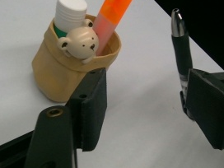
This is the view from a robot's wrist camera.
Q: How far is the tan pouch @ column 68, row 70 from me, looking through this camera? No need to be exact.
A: 18 centimetres
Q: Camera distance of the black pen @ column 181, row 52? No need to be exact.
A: 12 centimetres
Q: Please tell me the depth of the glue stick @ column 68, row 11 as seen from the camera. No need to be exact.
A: 16 centimetres
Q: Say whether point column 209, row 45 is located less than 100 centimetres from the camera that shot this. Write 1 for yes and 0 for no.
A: 1
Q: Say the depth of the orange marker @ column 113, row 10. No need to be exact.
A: 19 centimetres
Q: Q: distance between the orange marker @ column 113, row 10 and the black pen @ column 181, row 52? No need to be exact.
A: 10 centimetres
